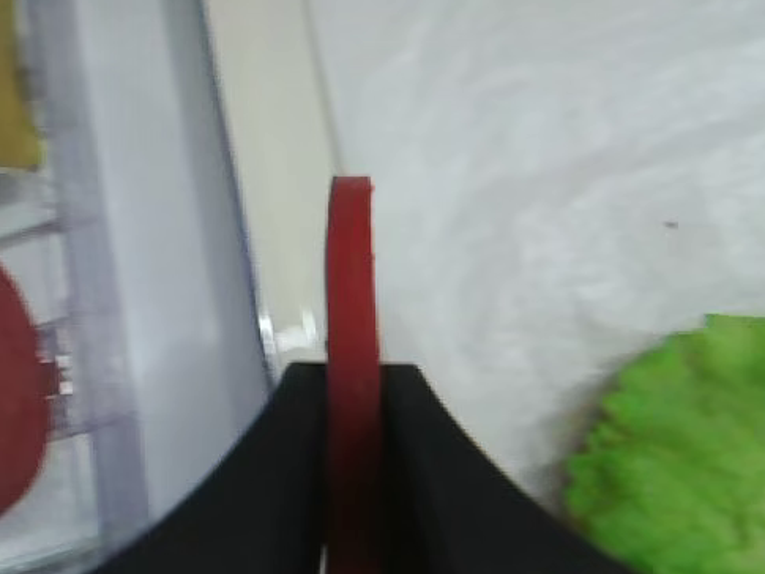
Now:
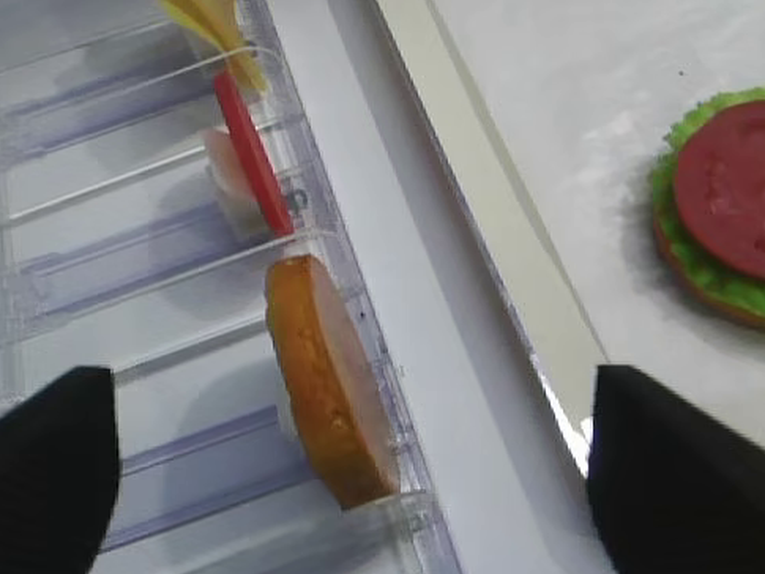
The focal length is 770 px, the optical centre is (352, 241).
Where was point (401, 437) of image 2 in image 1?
out of view
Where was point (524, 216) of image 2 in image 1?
hidden
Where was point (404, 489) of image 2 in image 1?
out of view
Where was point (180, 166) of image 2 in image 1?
out of view
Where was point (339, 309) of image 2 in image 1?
out of view
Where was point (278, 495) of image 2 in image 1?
out of view
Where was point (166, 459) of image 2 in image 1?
out of view
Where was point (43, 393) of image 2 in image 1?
on the gripper
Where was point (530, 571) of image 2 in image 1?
out of view
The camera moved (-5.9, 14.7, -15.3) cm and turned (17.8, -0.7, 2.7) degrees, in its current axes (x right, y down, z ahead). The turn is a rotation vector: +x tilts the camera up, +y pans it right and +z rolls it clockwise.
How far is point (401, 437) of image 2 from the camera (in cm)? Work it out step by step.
Match in image 1: out of view, so can't triangulate
Depth ≈ 32.4 cm
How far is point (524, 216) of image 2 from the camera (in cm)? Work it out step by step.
Match in image 1: hidden, so can't triangulate
Depth ≈ 36.3 cm
